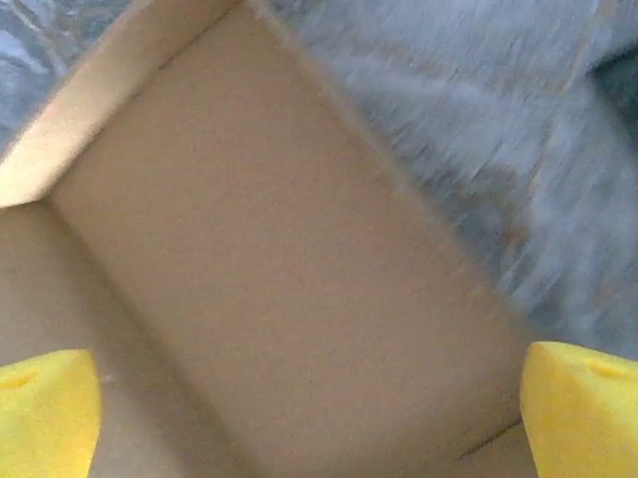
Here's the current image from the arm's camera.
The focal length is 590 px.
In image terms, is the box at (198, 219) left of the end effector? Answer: Yep.
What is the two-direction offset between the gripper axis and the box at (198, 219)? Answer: 4.5 centimetres left, 5.7 centimetres down.
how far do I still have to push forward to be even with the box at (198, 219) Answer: About 13.9 centimetres.
